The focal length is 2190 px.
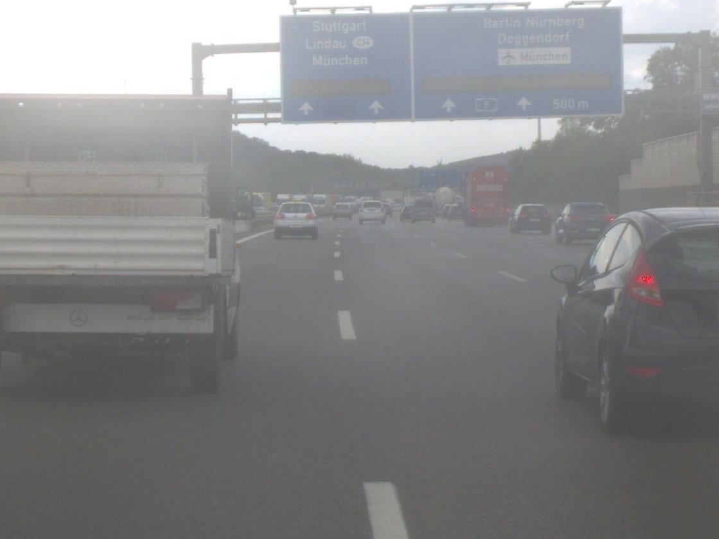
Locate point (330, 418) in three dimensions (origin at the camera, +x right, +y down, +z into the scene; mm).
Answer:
(-205, 1047, 15553)

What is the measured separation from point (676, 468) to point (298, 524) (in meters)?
2.75

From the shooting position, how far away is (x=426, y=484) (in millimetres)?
11883

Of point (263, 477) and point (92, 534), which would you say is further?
point (263, 477)

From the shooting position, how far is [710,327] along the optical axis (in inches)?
480

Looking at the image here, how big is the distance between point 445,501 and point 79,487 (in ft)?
6.55

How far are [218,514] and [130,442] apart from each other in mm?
3405

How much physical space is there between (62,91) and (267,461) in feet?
15.8

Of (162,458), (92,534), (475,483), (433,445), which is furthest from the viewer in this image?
(433,445)

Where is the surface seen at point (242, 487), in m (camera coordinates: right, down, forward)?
(-0.62, 1.15, 11.70)

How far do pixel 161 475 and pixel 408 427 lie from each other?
310 cm

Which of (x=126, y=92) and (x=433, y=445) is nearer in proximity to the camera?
(x=433, y=445)

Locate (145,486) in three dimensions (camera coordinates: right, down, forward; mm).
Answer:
(-1153, 1159, 11778)

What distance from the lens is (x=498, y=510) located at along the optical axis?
10.9 metres

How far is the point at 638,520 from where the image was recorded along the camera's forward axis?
10.6 meters

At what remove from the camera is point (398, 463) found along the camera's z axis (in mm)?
12743

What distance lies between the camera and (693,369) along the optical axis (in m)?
12.1

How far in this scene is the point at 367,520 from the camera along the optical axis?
34.3ft

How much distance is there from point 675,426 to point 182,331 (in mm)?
3552

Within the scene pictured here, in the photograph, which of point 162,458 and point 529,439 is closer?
point 162,458

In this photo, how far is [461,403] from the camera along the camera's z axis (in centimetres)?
1681

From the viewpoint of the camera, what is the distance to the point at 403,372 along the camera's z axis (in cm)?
1932

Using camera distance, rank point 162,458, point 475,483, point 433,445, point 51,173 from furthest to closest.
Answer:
point 51,173 → point 433,445 → point 162,458 → point 475,483
